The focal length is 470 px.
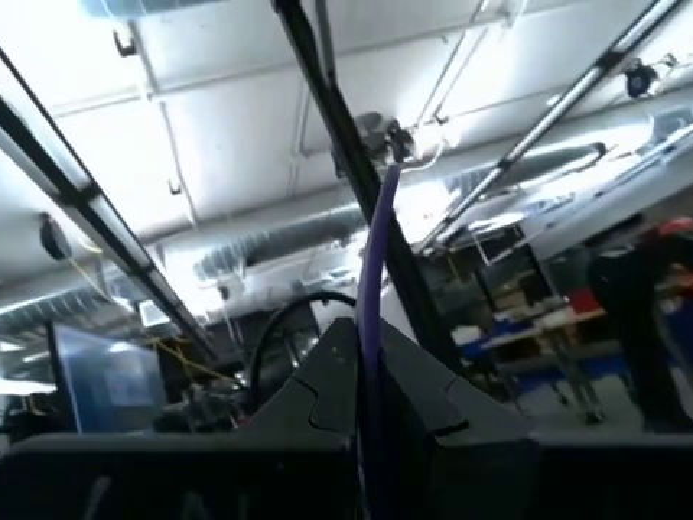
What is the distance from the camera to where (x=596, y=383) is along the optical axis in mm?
4428

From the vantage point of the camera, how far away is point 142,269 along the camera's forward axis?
3026 millimetres

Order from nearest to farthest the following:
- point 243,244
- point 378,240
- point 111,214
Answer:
point 378,240 → point 111,214 → point 243,244

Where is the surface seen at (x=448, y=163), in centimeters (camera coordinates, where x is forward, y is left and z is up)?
(452.5, -95.1, 90.9)

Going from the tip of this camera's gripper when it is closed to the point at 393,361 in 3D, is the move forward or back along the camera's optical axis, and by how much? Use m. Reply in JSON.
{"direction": "back", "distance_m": 0.028}

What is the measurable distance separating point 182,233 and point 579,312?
3732 mm

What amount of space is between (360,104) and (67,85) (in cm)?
189.0

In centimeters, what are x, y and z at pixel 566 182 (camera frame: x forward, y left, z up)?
(521.4, -235.4, 83.1)

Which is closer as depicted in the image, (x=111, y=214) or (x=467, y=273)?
(x=111, y=214)

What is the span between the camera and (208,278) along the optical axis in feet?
14.94

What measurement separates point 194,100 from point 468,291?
3.50 meters

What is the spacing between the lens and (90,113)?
2.53 metres

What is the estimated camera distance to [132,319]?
4380mm

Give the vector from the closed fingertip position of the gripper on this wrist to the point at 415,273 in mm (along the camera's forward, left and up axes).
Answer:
(559, -93, 1)

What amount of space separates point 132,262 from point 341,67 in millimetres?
1805

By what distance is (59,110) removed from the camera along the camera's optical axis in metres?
2.41

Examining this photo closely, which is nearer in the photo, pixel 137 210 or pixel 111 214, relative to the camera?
pixel 111 214

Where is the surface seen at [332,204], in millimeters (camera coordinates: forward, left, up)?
(4499, 143, 531)

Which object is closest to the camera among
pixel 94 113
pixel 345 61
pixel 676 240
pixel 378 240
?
pixel 378 240

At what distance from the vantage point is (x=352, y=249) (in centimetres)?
513.4

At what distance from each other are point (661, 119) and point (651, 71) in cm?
67.5

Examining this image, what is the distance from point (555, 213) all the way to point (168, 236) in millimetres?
4173

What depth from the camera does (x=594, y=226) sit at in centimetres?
525.8

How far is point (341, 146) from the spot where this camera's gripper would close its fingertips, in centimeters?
63.4

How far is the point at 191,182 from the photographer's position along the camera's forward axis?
139.24 inches

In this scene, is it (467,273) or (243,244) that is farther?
(467,273)

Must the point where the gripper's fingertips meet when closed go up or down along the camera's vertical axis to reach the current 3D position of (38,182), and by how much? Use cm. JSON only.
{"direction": "up", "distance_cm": 32.1}
